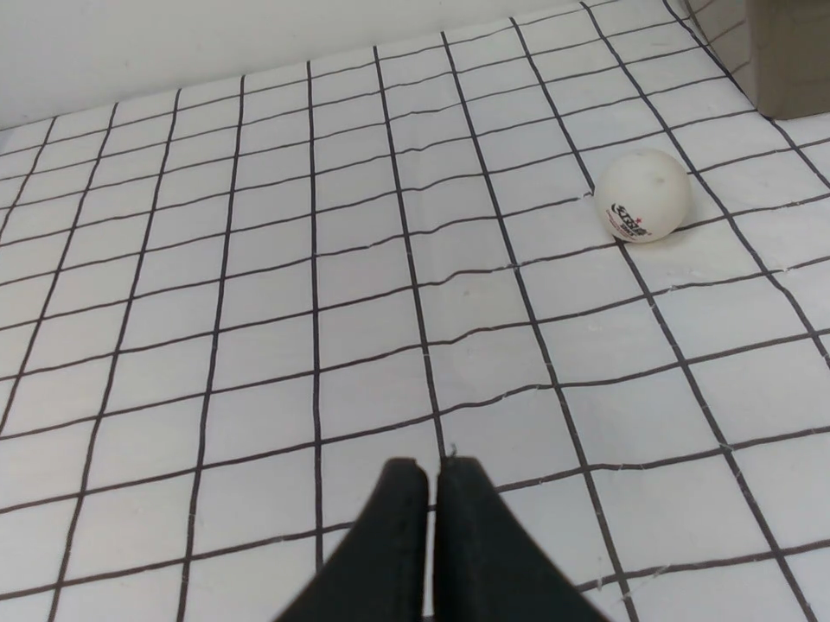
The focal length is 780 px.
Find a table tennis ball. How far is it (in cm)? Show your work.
Location: (642, 188)
Edges: (623, 156), (663, 236)
Size in the image = √((663 − 623)² + (236 − 156)²) = 89 px
Actual size ≈ 3.8 cm
Distance = focal length × actual size / size in the image = 780 × 3.8 / 89 = 33.3 cm
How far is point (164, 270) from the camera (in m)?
0.396
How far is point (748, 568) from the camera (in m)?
0.231
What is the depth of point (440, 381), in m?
0.307
